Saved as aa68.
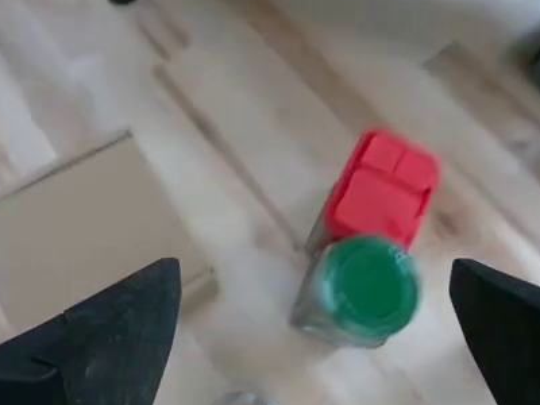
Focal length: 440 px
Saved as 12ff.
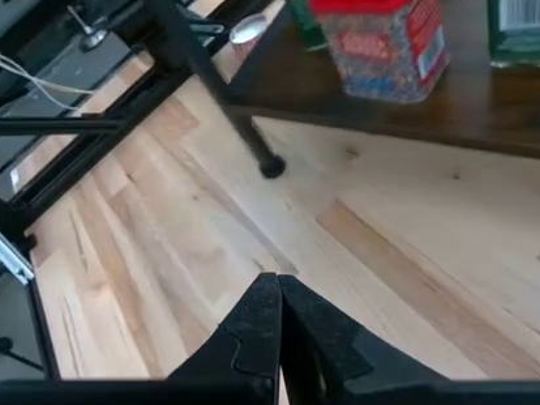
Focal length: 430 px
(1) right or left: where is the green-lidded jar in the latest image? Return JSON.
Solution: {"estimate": "right"}
